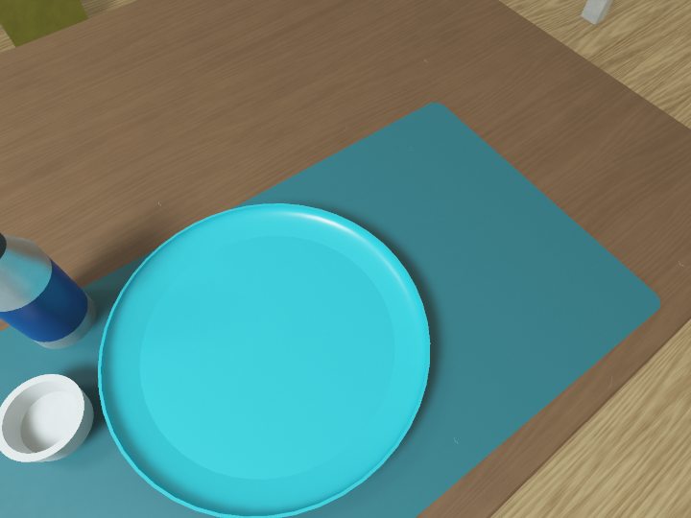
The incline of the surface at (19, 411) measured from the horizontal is 81°.
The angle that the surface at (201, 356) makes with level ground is 0°.
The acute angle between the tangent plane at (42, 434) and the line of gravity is 90°.
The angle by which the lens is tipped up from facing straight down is 30°.
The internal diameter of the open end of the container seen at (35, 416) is 47 mm.
